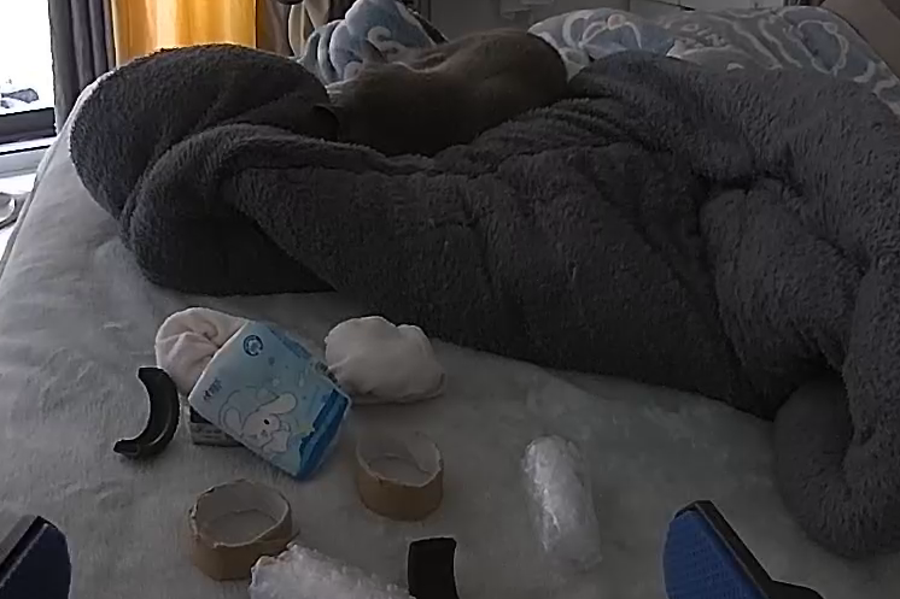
Question: If a sheet were pulled sideways across the picture so it covered the blue tissue pack before the cat, which side would it come from, right or left? Answer in JSON.
Answer: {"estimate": "left"}

Question: If the cat were shoved sideways into the blue tissue pack, which side of the cat would take the hit, left or right, as the camera sees it? Answer in JSON.
Answer: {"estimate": "left"}

Question: Reading the photo as a north-up map, which of the blue tissue pack or the cat would you reach first when walking in from its northern edge? Answer in JSON.
Answer: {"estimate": "the cat"}

